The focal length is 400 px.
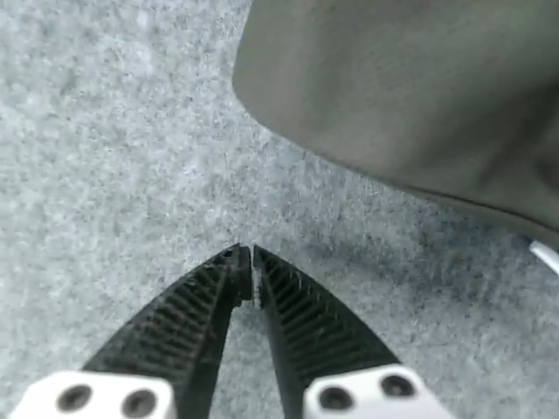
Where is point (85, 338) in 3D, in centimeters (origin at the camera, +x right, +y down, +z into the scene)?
(-6.2, 4.4, 13.0)

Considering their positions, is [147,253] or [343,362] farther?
[147,253]

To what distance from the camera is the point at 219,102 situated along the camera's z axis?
13.8 cm

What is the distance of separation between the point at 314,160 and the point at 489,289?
0.081 meters

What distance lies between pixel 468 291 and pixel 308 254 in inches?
2.40

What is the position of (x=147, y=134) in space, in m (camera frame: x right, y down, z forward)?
(-0.043, -0.023, 0.135)

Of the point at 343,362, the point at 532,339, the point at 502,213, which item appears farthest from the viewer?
the point at 532,339

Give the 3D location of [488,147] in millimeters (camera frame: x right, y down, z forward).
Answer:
(66, -18, 122)

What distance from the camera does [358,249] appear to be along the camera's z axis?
14.2 cm

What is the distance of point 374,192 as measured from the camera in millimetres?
143

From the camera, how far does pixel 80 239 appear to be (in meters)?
0.131

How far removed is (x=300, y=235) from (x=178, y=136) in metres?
0.054

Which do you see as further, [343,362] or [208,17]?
[208,17]

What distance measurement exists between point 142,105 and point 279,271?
0.073 m

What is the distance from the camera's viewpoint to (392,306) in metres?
0.143

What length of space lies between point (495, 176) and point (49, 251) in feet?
0.475

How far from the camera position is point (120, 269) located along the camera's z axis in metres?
0.132

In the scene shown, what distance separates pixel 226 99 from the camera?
0.453 ft

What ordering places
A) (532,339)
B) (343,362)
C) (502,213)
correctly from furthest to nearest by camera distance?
(532,339), (502,213), (343,362)

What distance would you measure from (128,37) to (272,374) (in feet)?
0.411

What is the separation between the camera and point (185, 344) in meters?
0.087

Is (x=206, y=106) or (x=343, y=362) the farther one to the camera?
(x=206, y=106)

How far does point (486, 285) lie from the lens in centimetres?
14.7
